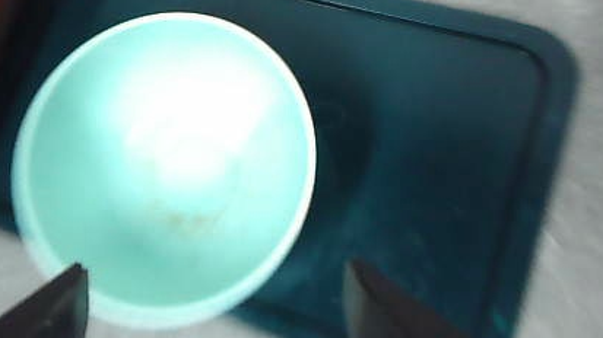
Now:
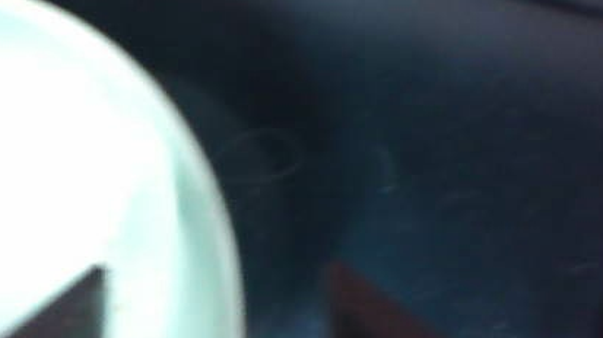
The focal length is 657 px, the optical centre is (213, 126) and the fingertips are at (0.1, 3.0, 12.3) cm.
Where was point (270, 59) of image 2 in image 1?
[328, 67]
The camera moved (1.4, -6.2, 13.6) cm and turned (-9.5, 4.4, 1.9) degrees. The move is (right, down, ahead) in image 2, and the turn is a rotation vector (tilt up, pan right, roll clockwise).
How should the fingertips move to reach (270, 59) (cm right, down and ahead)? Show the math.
Match in image 1: (328, 67)
Lens distortion: small
With the camera's turn undone = (328, 67) rotated by (9.5, -4.4, -1.9) degrees = (275, -47)
Disparity in y = -47 - 59 = -106 px
Pixels from centre = -47 - 126 = -173 px
Depth = (focal length * move down - pixels from centre * move ahead) / disparity = (657 * (-6.2) - (-173) * 13.6) / (-106) = (-4073.4 - (-2352.8)) / (-106) = -1720.6 / (-106) = 16.2 cm
Right of the camera = (x - centre x) * depth / focal length = (270 - 213) * 16.2 / 657 = 1.4 cm
Down from the camera = (y - centre y) * depth / focal length = (59 - 126) * 16.2 / 657 = -1.7 cm
From the fingertips = (right, down, depth) - fingertips = (1.4, -1.7, 16.2) - (0.1, 3.0, 12.3) = (1.3, -4.7, 3.9) cm
Would closing now pinch that exact spot? no
